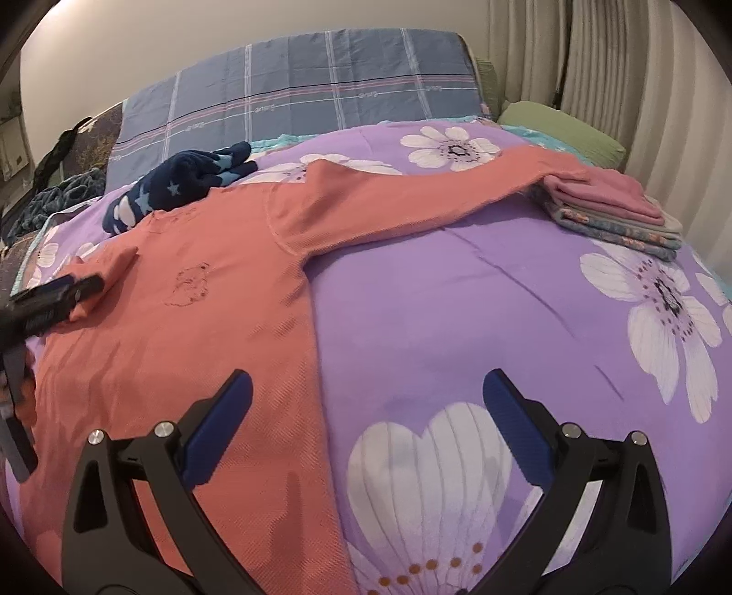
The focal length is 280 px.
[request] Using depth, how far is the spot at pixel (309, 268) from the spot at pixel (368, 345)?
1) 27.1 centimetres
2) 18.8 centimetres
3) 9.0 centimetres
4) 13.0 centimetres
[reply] 3)
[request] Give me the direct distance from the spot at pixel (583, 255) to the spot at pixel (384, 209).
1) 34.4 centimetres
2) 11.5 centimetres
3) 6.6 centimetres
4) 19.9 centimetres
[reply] 4)
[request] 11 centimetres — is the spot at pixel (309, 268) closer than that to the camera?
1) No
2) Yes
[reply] 1)
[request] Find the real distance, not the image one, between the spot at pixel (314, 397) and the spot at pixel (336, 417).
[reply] 1.8 centimetres
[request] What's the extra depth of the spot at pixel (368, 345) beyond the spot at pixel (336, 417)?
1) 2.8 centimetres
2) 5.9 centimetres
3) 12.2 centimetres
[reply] 1)
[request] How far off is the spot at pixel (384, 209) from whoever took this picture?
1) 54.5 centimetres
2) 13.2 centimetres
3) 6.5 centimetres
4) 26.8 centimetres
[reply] 4)
